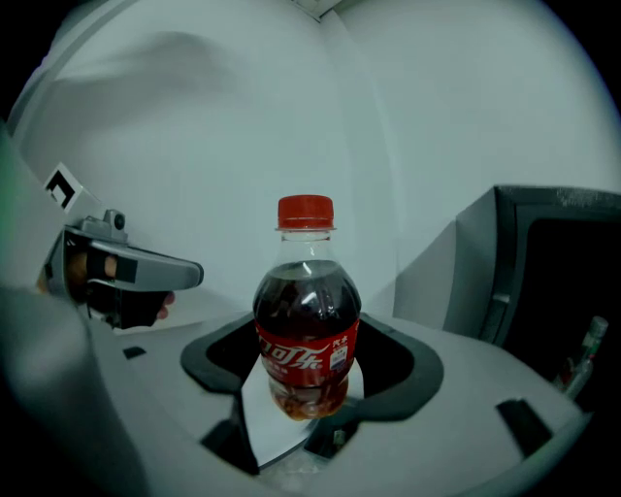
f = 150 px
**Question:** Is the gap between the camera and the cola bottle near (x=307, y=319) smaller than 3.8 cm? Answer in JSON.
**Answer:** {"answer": false}

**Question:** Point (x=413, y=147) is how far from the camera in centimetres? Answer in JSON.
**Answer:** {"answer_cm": 36.8}

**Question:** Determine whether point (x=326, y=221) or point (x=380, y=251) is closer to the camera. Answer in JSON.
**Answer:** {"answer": "point (x=326, y=221)"}

